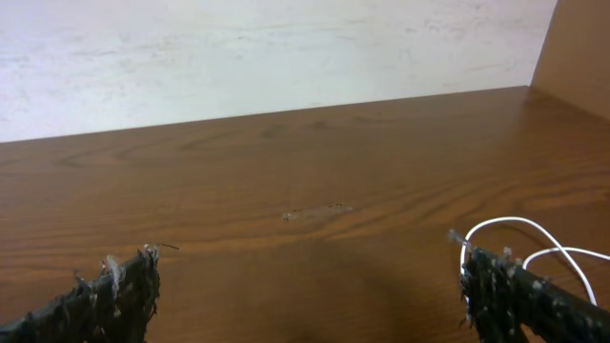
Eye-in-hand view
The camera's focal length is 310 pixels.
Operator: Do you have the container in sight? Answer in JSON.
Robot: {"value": false}
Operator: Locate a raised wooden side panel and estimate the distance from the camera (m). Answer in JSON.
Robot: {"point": [581, 48], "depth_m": 0.53}
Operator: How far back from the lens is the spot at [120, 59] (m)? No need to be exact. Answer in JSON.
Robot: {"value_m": 0.53}
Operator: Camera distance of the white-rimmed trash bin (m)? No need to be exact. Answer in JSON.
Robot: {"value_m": null}
